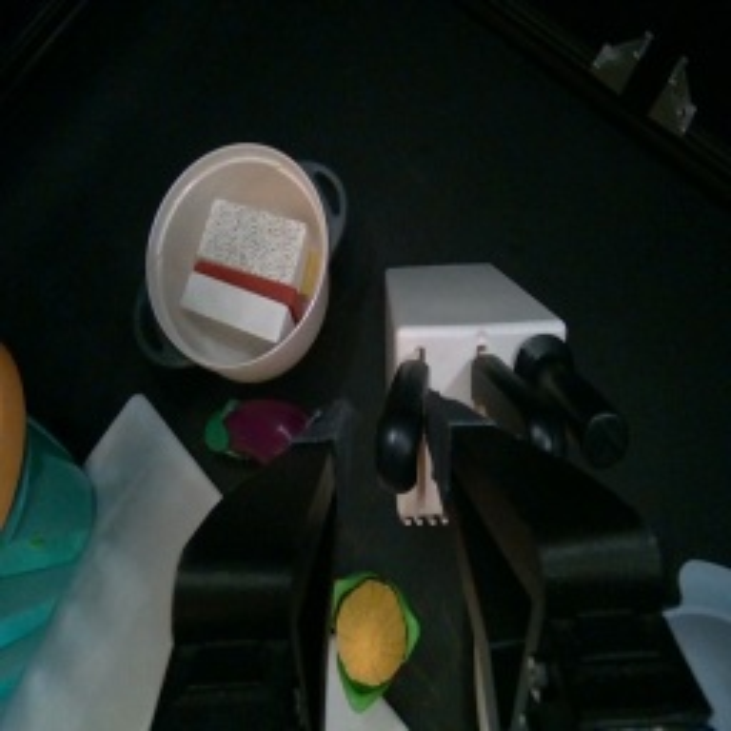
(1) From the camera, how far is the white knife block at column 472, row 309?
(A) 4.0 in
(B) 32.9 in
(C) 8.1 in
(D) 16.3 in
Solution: C
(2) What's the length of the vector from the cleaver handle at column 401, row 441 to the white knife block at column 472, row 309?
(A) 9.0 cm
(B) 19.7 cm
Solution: A
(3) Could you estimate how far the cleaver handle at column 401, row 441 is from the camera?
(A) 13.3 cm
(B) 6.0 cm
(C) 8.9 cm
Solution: A
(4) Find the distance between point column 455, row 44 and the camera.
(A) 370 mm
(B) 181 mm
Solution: A
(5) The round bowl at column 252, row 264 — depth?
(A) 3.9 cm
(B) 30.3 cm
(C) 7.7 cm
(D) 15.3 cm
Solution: B
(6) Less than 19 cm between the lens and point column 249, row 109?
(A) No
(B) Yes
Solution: A
